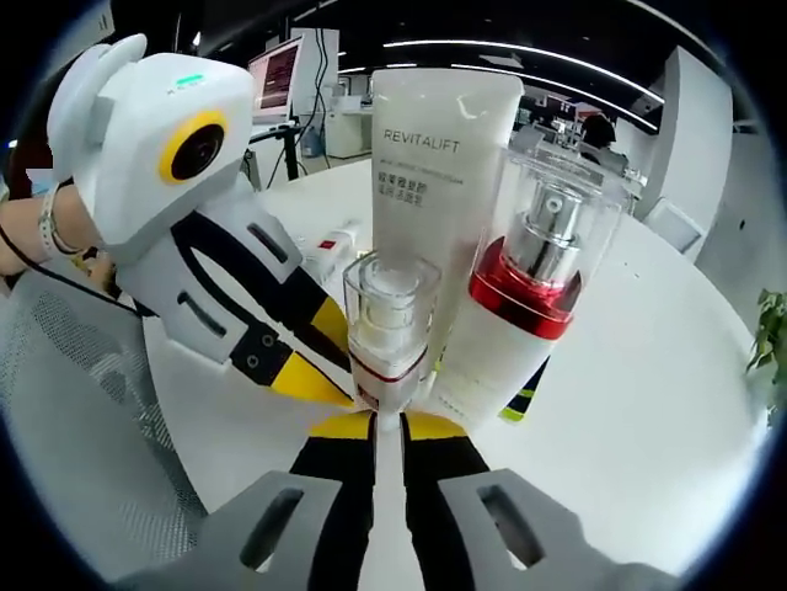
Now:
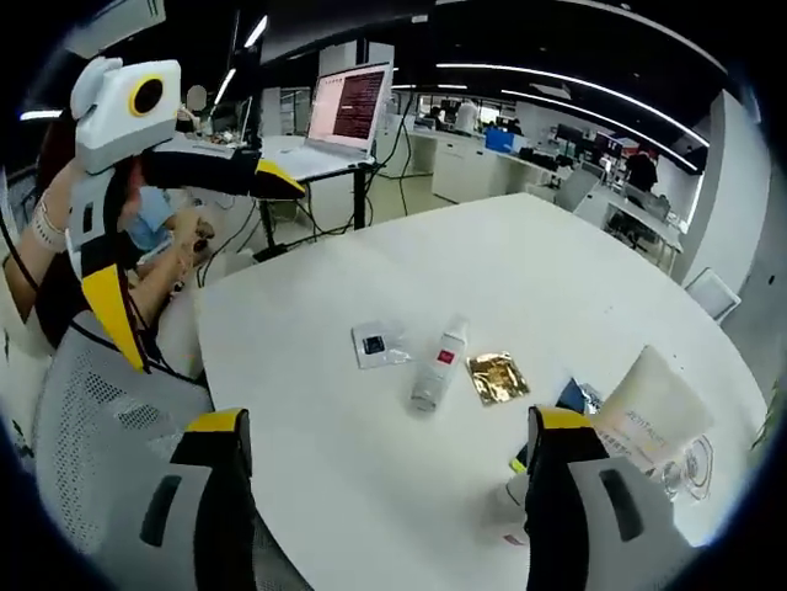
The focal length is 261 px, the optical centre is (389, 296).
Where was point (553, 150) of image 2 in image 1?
hidden
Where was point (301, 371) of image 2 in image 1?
hidden
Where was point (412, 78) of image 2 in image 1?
[361, 60]
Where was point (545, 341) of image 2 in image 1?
hidden
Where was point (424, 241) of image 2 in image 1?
[339, 182]
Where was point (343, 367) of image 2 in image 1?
hidden
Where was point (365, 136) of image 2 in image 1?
[285, 103]
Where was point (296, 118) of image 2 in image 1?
hidden
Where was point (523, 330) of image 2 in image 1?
hidden
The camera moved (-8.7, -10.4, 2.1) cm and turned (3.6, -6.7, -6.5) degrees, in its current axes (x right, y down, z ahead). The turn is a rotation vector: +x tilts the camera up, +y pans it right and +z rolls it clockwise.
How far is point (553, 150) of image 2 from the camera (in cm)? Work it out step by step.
Match in image 1: hidden, so can't triangulate
Depth by eye ≈ 372.8 cm
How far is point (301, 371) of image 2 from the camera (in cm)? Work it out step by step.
Match in image 1: hidden, so can't triangulate
Depth by eye ≈ 26.4 cm
